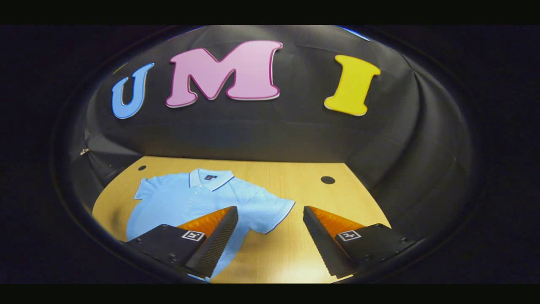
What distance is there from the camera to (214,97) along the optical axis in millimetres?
317

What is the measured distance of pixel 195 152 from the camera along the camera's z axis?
0.526 meters

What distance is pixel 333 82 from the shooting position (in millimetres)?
281

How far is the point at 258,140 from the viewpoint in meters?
0.481

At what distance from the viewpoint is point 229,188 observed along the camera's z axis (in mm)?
392

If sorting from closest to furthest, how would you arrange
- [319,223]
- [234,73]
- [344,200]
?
[319,223]
[234,73]
[344,200]

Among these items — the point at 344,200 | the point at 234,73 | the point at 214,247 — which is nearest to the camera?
the point at 214,247

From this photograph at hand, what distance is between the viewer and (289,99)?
0.346 m

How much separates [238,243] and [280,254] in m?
0.096

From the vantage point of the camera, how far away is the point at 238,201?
1.134ft

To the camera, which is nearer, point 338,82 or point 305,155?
point 338,82

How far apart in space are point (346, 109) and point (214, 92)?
44.2 cm

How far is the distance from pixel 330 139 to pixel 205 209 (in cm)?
52.5

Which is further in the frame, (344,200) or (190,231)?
(344,200)

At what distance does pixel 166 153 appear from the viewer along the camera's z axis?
517 millimetres

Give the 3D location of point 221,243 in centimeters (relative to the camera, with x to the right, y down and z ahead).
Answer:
(-4.1, 7.7, 7.8)

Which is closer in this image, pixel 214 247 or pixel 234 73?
pixel 214 247

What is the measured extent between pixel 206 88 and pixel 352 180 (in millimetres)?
668

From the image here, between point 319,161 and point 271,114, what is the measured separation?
32.8 cm

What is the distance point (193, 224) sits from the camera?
8.5 cm

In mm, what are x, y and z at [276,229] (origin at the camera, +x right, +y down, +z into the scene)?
(14, 186, 267)

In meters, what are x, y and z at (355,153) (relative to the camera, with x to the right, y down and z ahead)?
(0.412, -0.048, 0.515)

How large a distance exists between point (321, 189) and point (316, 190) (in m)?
0.022
